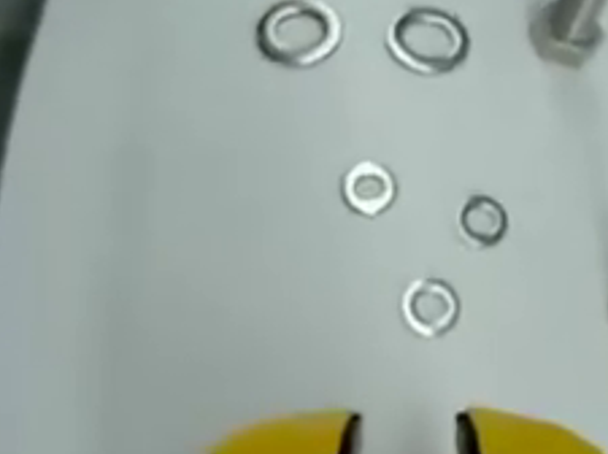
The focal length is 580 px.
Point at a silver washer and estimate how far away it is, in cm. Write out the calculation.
Location: (293, 12)
Edge pixels: (258, 32), (341, 32)
Size in the image = 341 - 258 = 83 px
True size ≈ 3.5 cm
Depth = focal length * true size / size in the image = 580 * 3.5 / 83 = 24.5 cm
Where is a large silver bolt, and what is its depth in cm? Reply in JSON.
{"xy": [568, 28], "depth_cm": 22.7}
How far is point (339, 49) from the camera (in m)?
0.232
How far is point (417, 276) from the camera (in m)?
0.187
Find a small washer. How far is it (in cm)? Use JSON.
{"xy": [431, 298], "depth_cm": 18.4}
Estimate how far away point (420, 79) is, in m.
0.227
